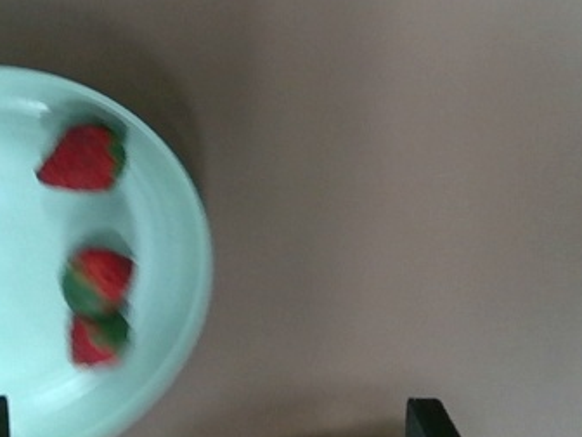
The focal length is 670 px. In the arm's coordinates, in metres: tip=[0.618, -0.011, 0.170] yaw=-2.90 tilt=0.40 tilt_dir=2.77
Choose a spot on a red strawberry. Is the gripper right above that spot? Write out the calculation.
Red strawberry: pixel (87, 158)
Where the gripper would land: (111, 181)
Error right in the image ≈ -0.012 m
Error up in the image ≈ 0.021 m
Image right, in the arm's axes = (cos(yaw), sin(yaw)) = (cos(-2.90), sin(-2.90)) = (-0.971, -0.239)
Image up, in the arm's axes = (-sin(yaw), cos(yaw)) = (0.239, -0.971)
Move = error right · image right + error up · image up = -0.012 · (-0.971, -0.239) + 0.021 · (0.239, -0.971) = (0.017, -0.018) m
Goal = tip + move = (0.618, -0.011) + (0.017, -0.018) = (0.635, -0.029) m
Distance to move = √(0.017² + (-0.018)²) = 0.025 m
Lined up (within 0.02 m)? 0.025 ≥ 0.02, so no
